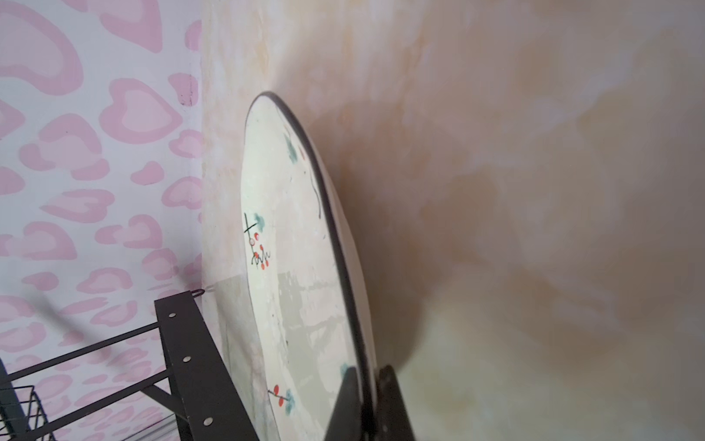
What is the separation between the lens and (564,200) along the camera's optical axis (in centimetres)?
7.6

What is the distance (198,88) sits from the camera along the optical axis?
0.354 m

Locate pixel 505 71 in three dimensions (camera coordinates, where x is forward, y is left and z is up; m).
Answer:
(0.082, -0.045, 0.040)

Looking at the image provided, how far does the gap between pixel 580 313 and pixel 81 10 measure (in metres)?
0.403

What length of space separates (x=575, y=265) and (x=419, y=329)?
6.8cm

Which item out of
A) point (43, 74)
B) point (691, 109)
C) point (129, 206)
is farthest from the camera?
point (129, 206)

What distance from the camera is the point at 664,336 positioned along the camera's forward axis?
0.064 metres

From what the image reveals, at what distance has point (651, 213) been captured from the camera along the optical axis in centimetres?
6.3

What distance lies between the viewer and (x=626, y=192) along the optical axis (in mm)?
65

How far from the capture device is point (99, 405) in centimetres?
31.8

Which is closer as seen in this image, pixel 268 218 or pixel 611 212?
pixel 611 212

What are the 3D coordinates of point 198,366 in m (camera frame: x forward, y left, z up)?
(0.367, 0.187, -0.167)

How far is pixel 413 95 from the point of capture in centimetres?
10.9

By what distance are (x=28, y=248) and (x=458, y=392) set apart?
507 millimetres

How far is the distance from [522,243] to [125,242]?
514mm

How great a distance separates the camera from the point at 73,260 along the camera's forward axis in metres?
0.413

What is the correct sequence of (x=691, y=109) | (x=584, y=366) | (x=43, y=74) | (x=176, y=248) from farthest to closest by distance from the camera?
(x=176, y=248) → (x=43, y=74) → (x=584, y=366) → (x=691, y=109)

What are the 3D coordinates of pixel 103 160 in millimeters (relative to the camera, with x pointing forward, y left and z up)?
(352, 287, 65)

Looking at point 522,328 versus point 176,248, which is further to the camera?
point 176,248

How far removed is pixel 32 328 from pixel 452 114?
640 millimetres

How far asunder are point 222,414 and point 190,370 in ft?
0.241

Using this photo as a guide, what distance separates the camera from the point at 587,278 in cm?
7.4
